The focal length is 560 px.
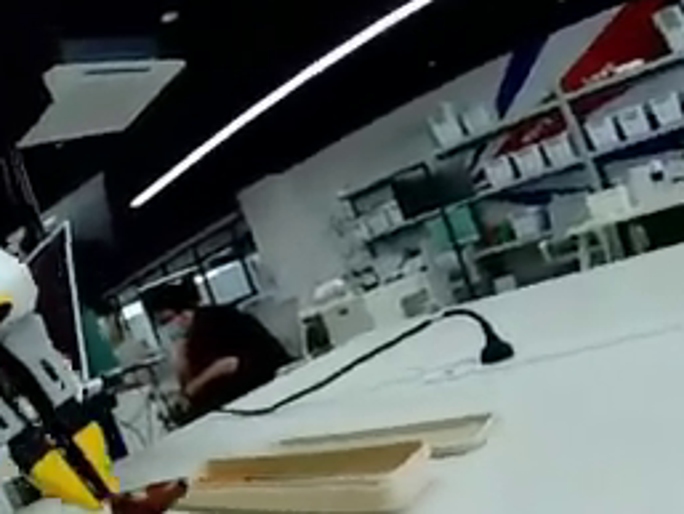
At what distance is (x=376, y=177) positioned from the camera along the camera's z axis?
576.6cm

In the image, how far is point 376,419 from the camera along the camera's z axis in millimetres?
505

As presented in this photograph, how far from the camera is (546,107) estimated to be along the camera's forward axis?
4.752 metres

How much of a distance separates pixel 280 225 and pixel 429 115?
202.1 centimetres

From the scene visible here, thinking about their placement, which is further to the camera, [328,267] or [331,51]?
[328,267]

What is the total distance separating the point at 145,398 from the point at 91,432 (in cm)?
202.2

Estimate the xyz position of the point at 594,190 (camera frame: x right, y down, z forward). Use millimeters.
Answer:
(2218, -662, 4586)

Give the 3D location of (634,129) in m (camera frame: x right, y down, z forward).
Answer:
(2.481, -1.180, 4.245)

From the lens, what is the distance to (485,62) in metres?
5.145

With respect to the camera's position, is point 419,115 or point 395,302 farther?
point 419,115

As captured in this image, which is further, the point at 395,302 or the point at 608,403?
the point at 395,302

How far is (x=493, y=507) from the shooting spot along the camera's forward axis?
0.251m

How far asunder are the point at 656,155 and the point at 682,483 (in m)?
4.832

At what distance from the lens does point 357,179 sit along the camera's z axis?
5.854m

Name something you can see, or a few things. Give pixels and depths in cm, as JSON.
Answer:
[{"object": "spoon", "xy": [139, 504], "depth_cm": 25.1}, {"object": "case", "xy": [315, 483], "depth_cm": 31.4}]

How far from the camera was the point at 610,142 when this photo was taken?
14.385ft

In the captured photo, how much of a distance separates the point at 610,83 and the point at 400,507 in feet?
16.257

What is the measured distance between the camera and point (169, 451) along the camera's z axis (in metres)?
0.685
